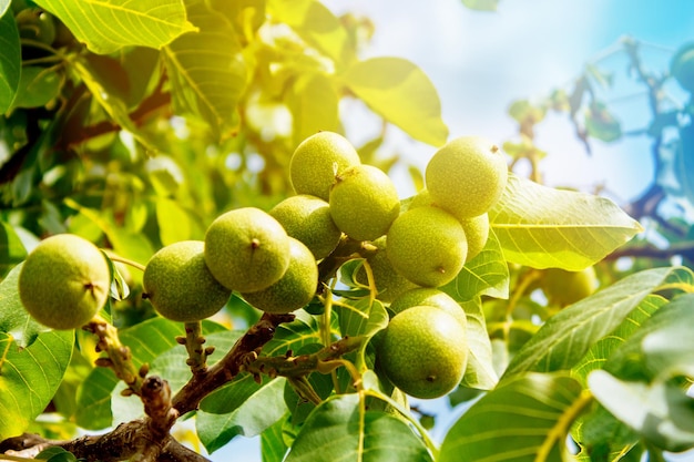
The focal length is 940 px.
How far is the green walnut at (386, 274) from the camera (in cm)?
49.6
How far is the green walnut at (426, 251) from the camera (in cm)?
46.0
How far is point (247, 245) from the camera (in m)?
0.42
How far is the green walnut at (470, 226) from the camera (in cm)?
49.2
